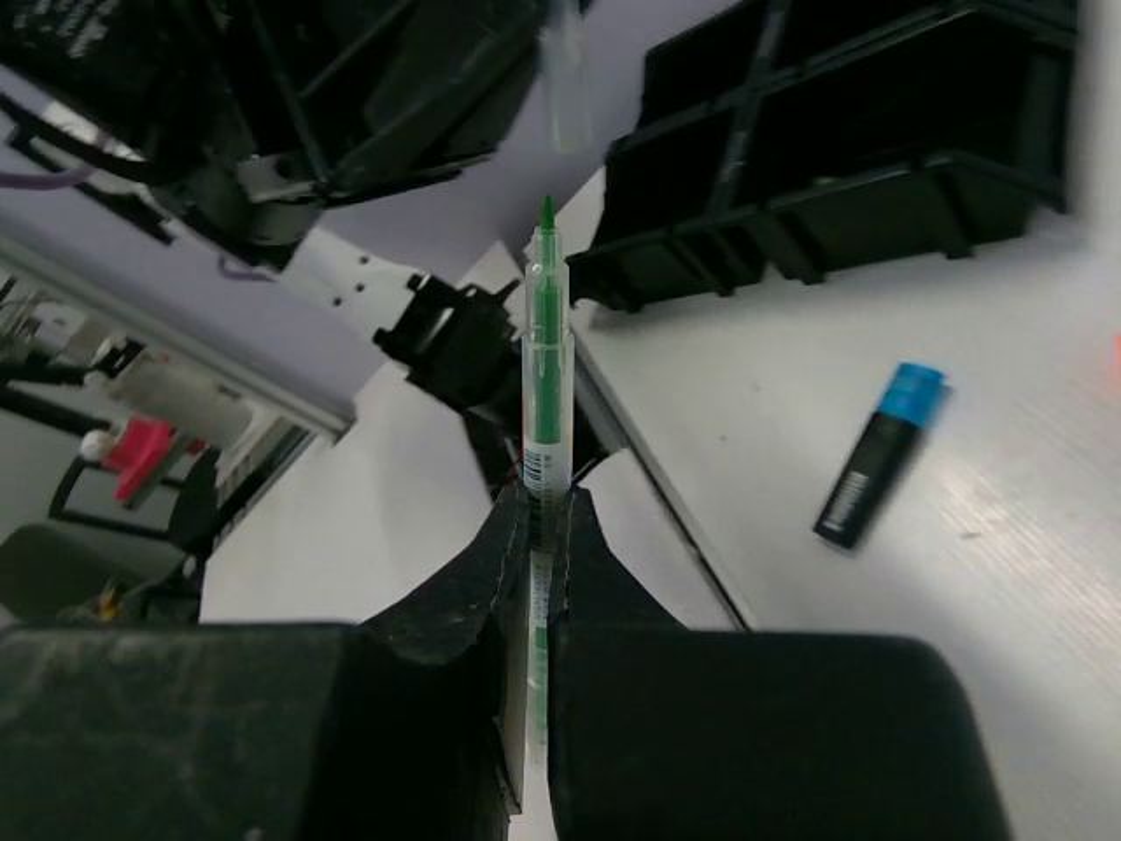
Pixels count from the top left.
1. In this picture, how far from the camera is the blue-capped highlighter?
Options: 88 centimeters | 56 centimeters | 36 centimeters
36 centimeters
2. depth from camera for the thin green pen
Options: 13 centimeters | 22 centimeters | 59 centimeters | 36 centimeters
13 centimeters
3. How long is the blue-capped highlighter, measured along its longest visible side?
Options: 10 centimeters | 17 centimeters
10 centimeters
